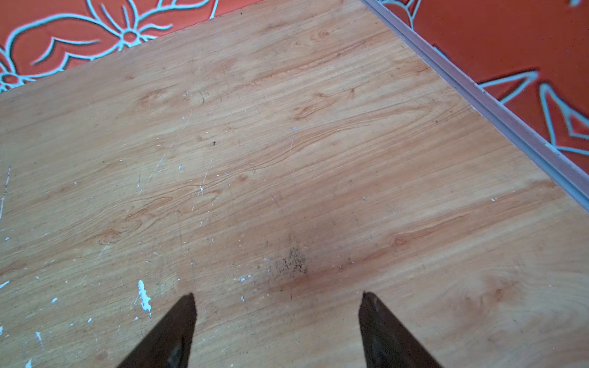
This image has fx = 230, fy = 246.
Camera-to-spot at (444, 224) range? 21.2 cm
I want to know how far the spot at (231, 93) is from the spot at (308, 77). 10.7 cm
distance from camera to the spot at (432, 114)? 26.5 cm
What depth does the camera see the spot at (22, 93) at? 36.3 cm
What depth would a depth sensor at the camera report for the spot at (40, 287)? 21.4 cm
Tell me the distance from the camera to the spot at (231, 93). 31.2 cm
